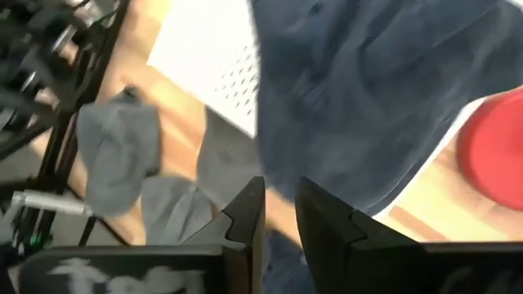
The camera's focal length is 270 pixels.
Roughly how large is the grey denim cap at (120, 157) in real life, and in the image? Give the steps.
Physical size ≈ 24.3 cm
Endpoints: (114, 98), (127, 212)
Apparent size = √((127 − 114)² + (212 − 98)²) = 115 px
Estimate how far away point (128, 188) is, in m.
0.533
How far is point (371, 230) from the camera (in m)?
0.065
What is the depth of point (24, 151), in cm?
66.6
